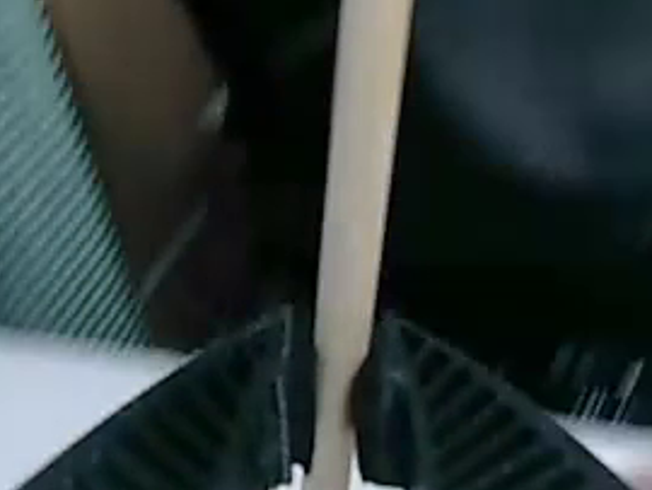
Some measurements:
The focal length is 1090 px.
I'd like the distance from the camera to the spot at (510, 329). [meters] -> 0.773 meters.
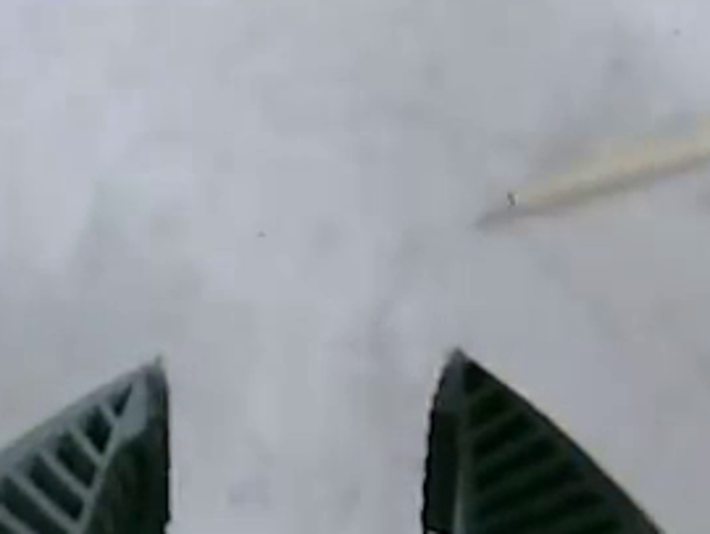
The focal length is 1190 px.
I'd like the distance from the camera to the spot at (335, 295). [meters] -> 0.174 meters.
